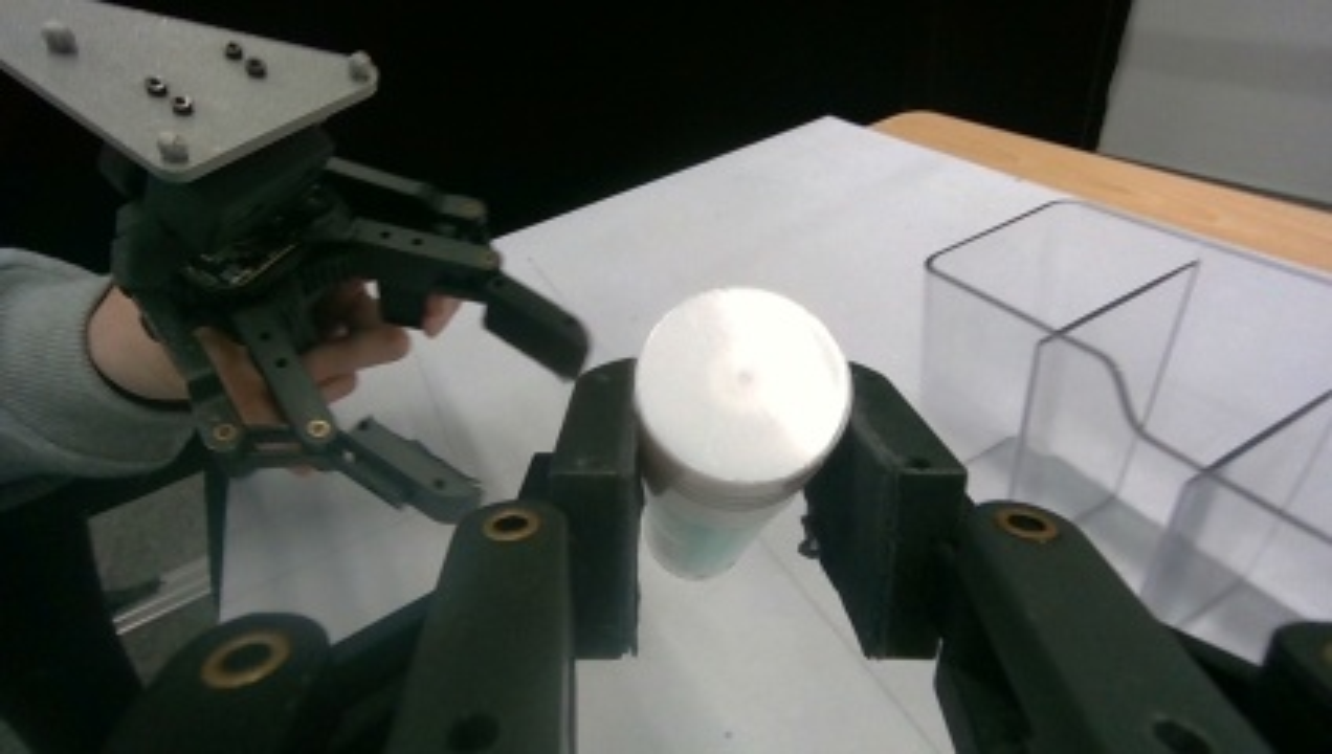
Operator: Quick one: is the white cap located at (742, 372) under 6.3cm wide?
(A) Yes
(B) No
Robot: A
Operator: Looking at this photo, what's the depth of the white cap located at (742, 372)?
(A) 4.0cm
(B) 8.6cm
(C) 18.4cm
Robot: B
